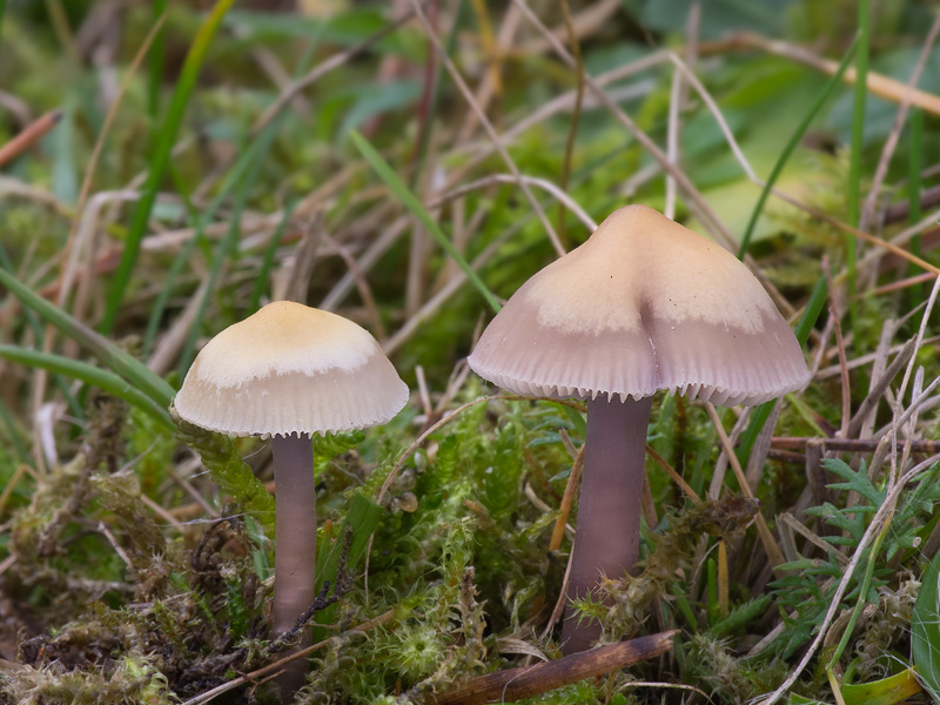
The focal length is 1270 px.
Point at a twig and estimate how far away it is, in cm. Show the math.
Location: (746, 490)
Edges: (707, 402), (779, 564)
Size in the image = sqrt((779 - 707)^2 + (564 - 402)^2) = 177 px
Actual size: about 1.9 cm
Distance = focal length * actual size / size in the image = 1270 * 1.9 / 177 = 13.6 cm
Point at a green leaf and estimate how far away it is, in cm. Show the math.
Location: (420, 213)
Edges: (351, 133), (499, 307)
Size in the image = sqrt((499 - 351)^2 + (307 - 133)^2) = 228 px
Actual size: about 3.0 cm
Distance = focal length * actual size / size in the image = 1270 * 3.0 / 228 = 16.7 cm
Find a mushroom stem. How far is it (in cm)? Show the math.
Location: (293, 544)
Edges: (288, 699), (295, 434)
Size in the image = sqrt((295 - 288)^2 + (699 - 434)^2) = 265 px
Actual size: about 2.7 cm
Distance = focal length * actual size / size in the image = 1270 * 2.7 / 265 = 12.9 cm
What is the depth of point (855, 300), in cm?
17.6
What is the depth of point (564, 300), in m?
0.12
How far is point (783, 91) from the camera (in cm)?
23.0
